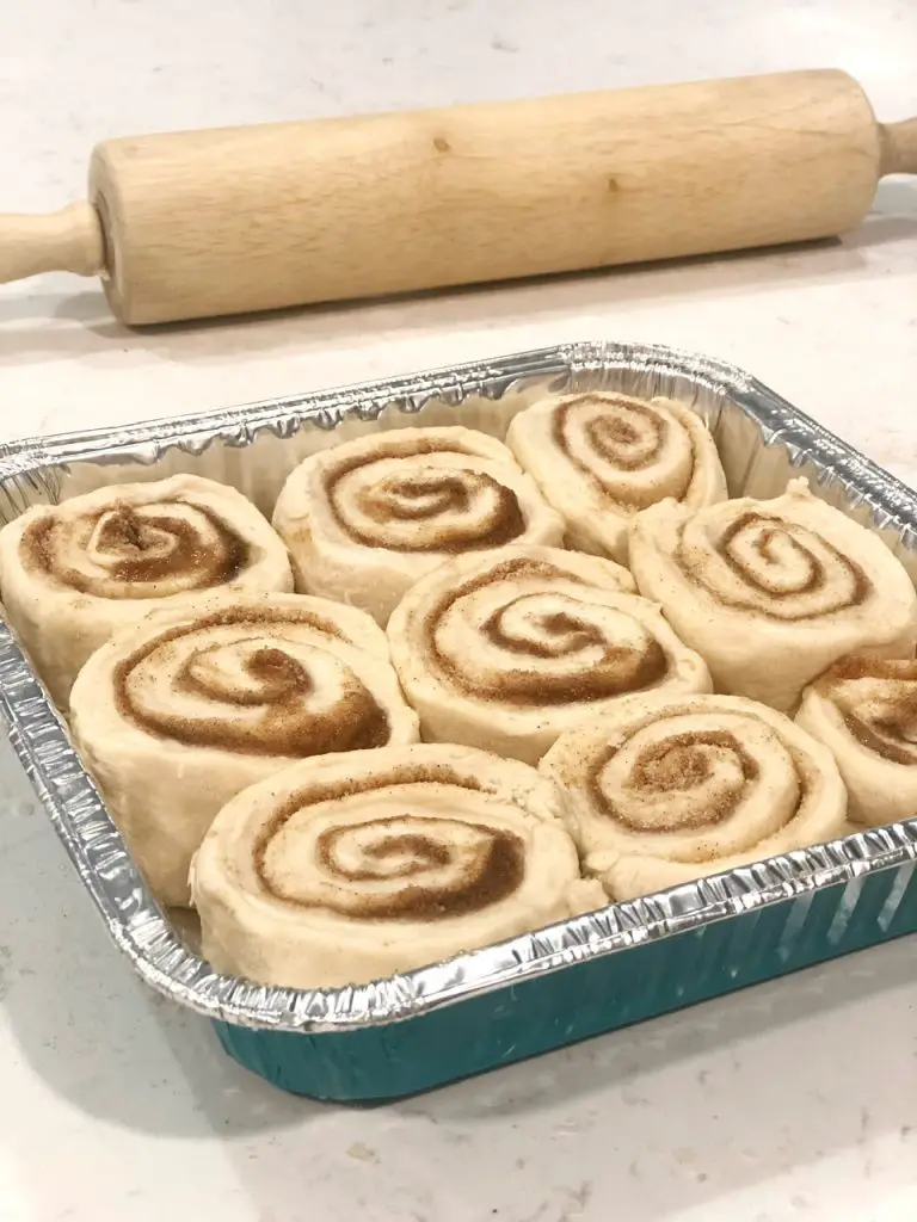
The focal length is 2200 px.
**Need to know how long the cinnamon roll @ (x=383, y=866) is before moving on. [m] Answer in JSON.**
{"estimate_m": 0.075}

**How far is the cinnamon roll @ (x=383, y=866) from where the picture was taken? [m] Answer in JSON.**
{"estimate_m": 0.441}

